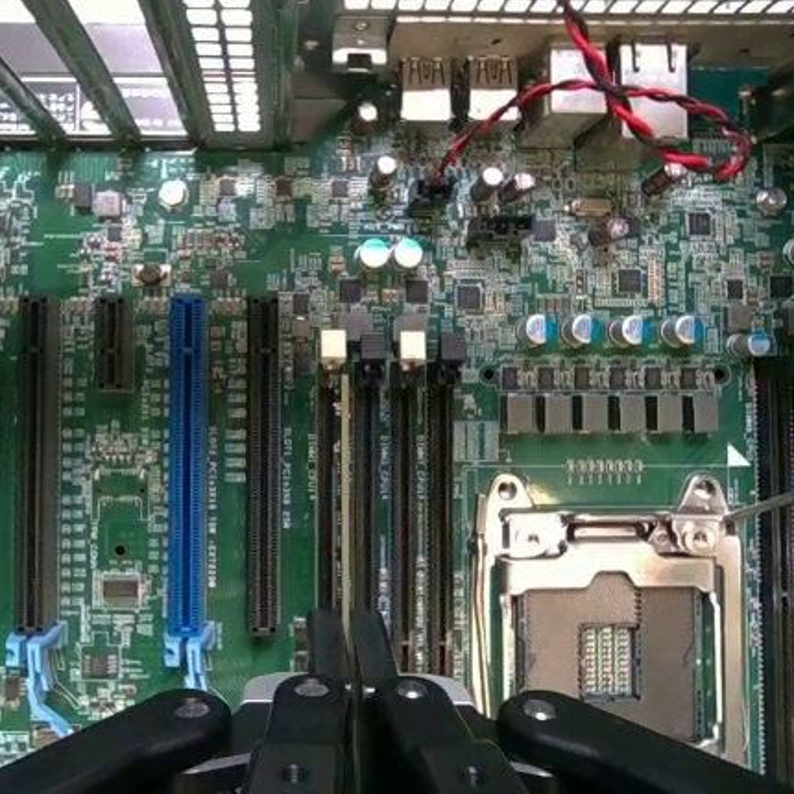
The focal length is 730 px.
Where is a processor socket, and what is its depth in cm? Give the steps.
Pixel: (619, 604)
Opposite edges: (499, 618), (743, 618)
Apparent size = 743 − 499 = 244 px
Actual size ≈ 6.9 cm
Depth = focal length × actual size / apparent size = 730 × 6.9 / 244 = 20.6 cm
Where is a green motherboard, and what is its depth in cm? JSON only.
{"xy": [74, 231], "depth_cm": 20.5}
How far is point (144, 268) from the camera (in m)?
0.20
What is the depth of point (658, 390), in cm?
20.5
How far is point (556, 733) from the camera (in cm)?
9.8
